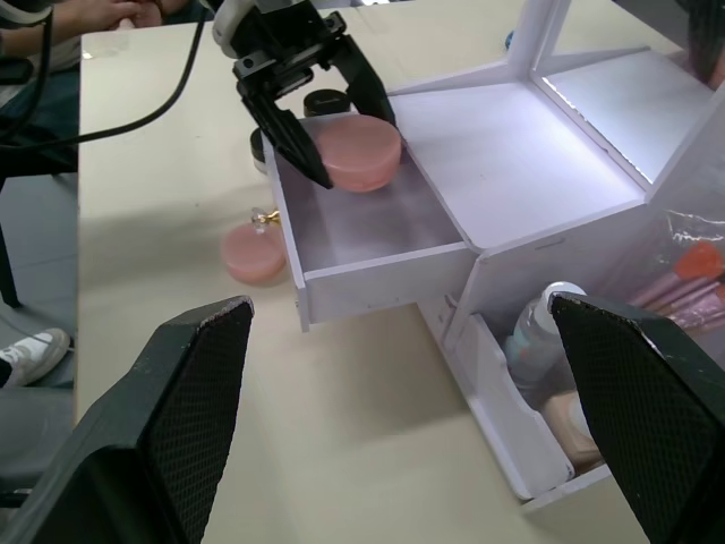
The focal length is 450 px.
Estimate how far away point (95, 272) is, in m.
0.359
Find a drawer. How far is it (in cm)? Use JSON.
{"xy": [351, 271], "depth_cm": 23.4}
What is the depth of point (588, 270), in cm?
30.0
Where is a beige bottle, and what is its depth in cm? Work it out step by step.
Location: (562, 413)
Edge pixels: (557, 395), (584, 469)
Span in the image = √((584 - 557)² + (469 - 395)²) = 79 px
Actual span ≈ 4.3 cm
Distance from the camera = focal length × actual span / span in the image = 450 × 4.3 / 79 = 24.5 cm
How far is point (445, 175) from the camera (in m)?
0.279
